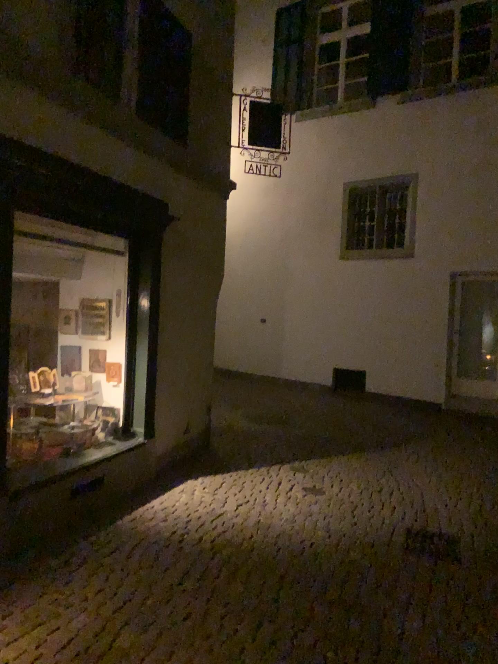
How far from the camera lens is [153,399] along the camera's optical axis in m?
4.96

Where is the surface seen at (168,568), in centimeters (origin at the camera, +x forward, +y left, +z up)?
(330, 47, -145)

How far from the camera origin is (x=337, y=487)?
4.92 metres

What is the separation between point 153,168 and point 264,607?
11.5ft

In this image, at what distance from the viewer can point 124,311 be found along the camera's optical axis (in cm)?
476

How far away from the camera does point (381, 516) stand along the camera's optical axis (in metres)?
4.39

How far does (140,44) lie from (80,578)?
4.02 meters

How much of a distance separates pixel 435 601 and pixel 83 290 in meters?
3.56

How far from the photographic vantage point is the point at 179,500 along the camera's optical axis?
14.3 feet

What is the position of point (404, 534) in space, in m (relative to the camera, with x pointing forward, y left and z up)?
(4.09, -1.16, -1.55)

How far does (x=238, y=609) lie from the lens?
115 inches

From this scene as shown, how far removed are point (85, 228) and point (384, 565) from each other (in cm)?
315

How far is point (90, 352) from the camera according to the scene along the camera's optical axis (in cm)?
485

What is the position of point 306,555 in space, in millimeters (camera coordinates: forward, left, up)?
(3611, -379, -1503)

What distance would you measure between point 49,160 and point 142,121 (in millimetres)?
1425

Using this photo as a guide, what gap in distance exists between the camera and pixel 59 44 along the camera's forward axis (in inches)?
141

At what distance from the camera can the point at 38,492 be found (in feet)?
11.5

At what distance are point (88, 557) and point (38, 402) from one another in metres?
1.36
